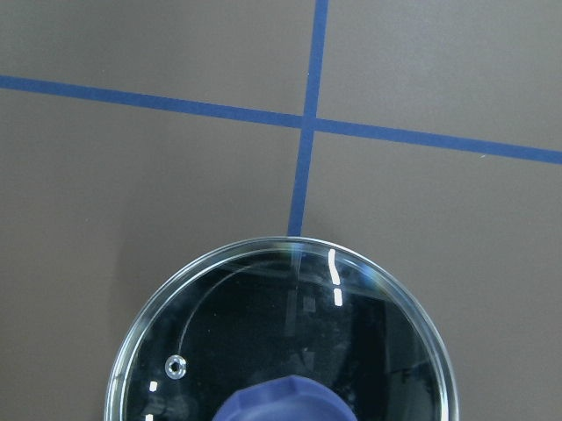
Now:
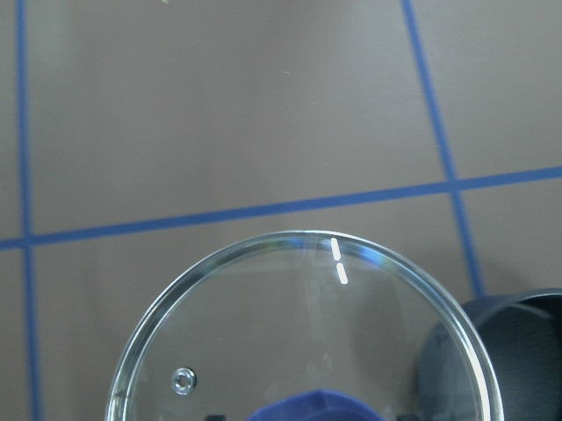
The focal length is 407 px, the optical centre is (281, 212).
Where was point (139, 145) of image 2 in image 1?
out of view
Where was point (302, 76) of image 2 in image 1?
out of view
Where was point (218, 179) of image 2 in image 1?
[57, 55]
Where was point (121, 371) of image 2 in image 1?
moved
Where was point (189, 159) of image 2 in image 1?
[30, 23]
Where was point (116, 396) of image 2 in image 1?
moved
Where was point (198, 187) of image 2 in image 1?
[31, 58]
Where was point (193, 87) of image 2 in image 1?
out of view
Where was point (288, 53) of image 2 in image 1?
out of view
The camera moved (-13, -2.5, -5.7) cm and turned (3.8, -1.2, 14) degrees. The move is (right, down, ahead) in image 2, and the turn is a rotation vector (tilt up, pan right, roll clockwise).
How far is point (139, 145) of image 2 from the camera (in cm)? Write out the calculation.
Match in image 1: out of view, so can't triangulate
Depth ≈ 38.9 cm
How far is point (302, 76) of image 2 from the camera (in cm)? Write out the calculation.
Match in image 1: out of view, so can't triangulate
Depth ≈ 39.3 cm
